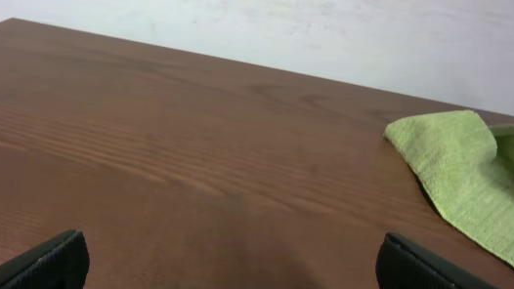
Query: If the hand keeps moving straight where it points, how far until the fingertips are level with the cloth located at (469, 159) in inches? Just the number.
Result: 10.3
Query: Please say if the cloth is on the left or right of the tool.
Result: right
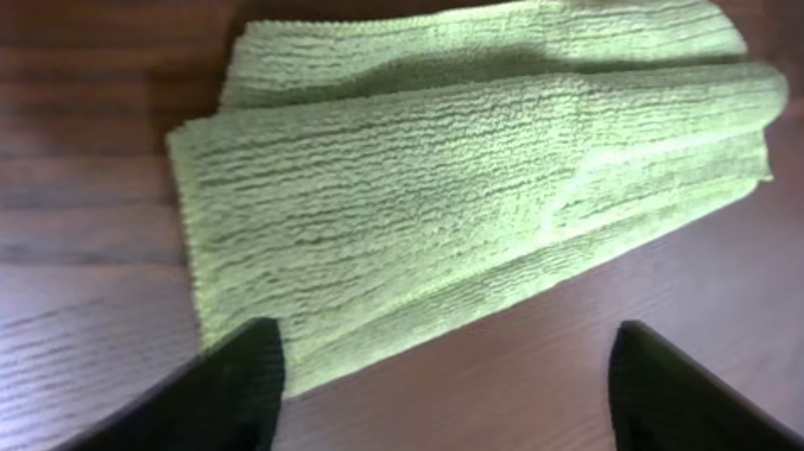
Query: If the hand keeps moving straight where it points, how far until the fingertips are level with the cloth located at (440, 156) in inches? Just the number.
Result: 3.7
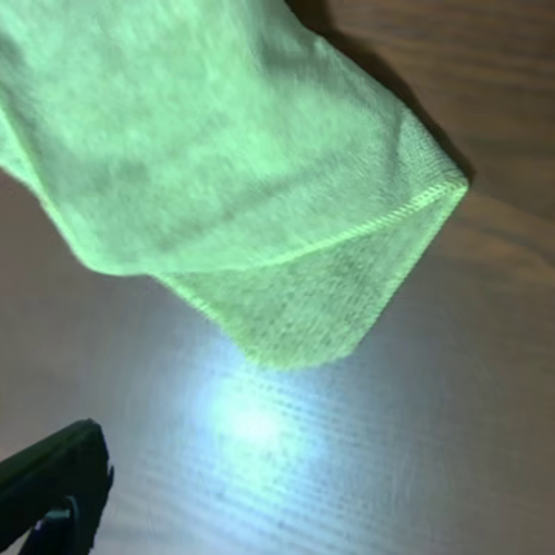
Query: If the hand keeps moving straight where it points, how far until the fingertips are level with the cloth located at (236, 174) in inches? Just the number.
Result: 6.4
